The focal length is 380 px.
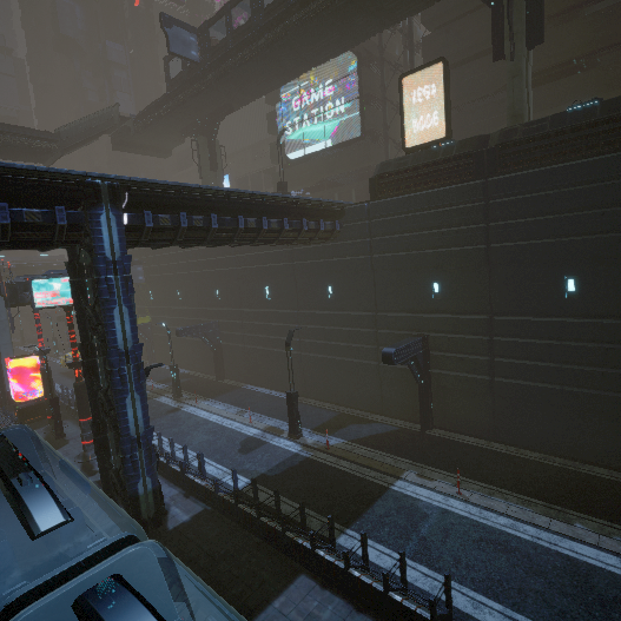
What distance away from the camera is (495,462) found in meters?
16.0

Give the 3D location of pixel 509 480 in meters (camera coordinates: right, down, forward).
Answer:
(7.71, 6.57, 14.68)

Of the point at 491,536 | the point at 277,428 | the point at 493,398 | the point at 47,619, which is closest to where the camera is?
the point at 47,619

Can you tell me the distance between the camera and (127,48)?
63.6 m

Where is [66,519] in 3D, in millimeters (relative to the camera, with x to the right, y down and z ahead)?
(-4164, 3561, 6495)

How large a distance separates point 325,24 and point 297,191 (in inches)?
689

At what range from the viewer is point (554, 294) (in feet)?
50.1

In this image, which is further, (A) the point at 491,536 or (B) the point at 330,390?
(B) the point at 330,390

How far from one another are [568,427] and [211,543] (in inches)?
574

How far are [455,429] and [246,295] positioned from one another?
663 inches

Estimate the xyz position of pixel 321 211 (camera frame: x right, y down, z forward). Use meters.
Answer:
(0.55, -5.15, 19.54)

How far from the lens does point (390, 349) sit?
16520mm

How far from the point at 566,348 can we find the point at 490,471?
5.83 metres

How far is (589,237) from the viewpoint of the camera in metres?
14.1

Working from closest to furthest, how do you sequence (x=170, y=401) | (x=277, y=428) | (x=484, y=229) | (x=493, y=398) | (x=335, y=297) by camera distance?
(x=484, y=229) → (x=493, y=398) → (x=277, y=428) → (x=335, y=297) → (x=170, y=401)

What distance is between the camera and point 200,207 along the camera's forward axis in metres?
14.5

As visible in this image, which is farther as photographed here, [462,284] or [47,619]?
[462,284]

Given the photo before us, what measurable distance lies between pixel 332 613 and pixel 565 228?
15124 millimetres

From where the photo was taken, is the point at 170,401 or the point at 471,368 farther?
the point at 170,401

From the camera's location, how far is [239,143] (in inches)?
1914

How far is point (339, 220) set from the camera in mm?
21474

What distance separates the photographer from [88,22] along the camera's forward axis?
70.2 meters

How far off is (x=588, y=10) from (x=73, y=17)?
83.4 m
